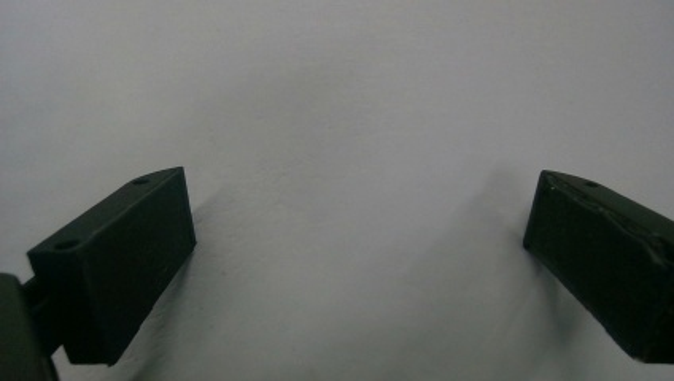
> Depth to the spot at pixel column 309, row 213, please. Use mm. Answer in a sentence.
From the viewpoint of this photo, the spot at pixel column 309, row 213 is 101 millimetres away.
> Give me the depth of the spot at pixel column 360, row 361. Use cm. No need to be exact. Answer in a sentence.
From the viewpoint of this photo, the spot at pixel column 360, row 361 is 8 centimetres away.
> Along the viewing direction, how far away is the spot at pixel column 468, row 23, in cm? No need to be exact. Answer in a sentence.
The range from the camera to the spot at pixel column 468, row 23 is 13 centimetres.
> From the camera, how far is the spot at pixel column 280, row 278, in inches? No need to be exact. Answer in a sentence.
The z-distance from the camera to the spot at pixel column 280, row 278 is 4 inches.
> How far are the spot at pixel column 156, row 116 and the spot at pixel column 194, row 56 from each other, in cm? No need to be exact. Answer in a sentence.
The spot at pixel column 156, row 116 and the spot at pixel column 194, row 56 sit about 3 centimetres from each other.
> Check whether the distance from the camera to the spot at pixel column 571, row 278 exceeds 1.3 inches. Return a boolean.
True
